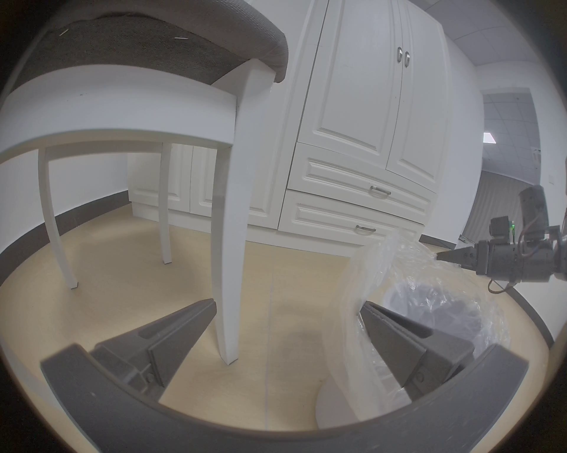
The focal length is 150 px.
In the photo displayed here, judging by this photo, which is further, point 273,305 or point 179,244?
point 179,244

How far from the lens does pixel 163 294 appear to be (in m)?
0.319

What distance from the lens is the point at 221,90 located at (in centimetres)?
7.5

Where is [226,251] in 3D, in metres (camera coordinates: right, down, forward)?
(-0.050, 0.021, 0.130)

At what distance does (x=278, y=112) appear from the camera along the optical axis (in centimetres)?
48.2

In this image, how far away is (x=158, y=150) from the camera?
0.295 metres

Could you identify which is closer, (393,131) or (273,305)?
(273,305)

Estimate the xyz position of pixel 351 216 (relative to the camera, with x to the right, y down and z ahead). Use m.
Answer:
(0.304, -0.048, 0.638)

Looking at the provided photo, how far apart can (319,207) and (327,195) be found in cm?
5.9

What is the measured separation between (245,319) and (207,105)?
1.300ft

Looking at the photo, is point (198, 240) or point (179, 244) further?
point (198, 240)

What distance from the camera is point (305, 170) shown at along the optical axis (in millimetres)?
562

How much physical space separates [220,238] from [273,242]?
1.886 ft

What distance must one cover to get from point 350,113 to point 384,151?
215mm

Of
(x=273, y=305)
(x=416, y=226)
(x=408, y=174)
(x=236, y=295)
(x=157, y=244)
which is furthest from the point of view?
(x=416, y=226)

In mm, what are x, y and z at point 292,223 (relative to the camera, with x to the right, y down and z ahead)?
(43, -13, 653)

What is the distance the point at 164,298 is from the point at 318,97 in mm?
816

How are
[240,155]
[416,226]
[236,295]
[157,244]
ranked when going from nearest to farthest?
1. [240,155]
2. [236,295]
3. [157,244]
4. [416,226]

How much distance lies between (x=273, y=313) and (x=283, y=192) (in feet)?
1.415

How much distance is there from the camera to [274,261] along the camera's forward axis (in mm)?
590

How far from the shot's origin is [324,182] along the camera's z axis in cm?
57.9

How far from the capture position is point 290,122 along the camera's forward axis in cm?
49.6

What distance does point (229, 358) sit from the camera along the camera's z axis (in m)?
0.212
